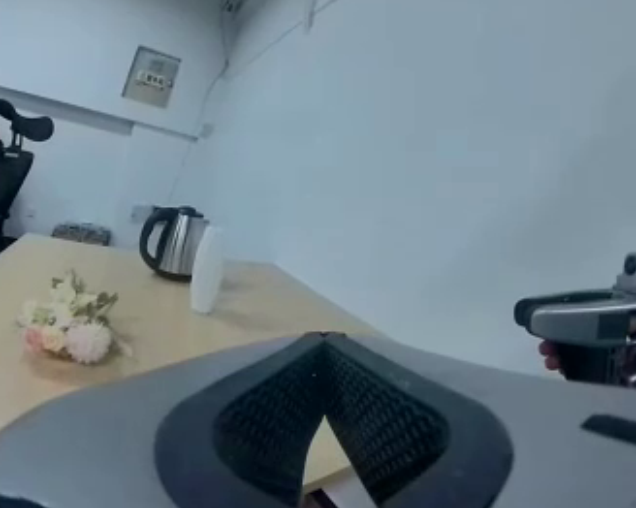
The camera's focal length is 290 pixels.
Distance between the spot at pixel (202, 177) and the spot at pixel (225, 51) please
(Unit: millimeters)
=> My estimate is 1436 mm.
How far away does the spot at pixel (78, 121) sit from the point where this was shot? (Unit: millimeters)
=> The spot at pixel (78, 121) sits about 2092 mm away.
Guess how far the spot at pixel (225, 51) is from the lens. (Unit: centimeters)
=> 255.4 cm, roughly.
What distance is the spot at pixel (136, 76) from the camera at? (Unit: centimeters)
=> The camera is 220.8 cm from the spot at pixel (136, 76).
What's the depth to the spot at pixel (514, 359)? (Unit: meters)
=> It's 0.552 m away.
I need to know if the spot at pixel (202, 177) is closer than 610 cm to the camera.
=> Yes
